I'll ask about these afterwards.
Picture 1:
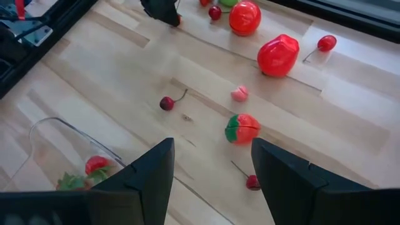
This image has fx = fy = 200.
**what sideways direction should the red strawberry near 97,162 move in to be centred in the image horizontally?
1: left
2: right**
2

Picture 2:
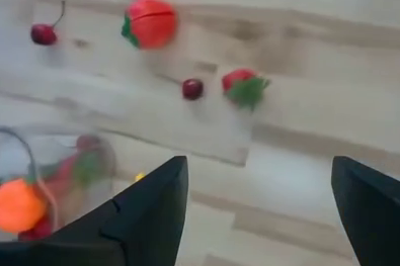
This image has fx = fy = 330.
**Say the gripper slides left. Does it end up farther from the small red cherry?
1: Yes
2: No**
2

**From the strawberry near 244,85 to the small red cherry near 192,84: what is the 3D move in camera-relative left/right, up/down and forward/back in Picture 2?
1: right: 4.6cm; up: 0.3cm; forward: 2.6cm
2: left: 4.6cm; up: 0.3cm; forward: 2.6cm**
2

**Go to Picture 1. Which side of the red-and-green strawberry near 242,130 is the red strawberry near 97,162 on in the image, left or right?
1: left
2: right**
1

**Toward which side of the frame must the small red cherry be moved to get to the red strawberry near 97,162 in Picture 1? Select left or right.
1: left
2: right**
1

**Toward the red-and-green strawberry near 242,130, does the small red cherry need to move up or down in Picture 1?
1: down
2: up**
1

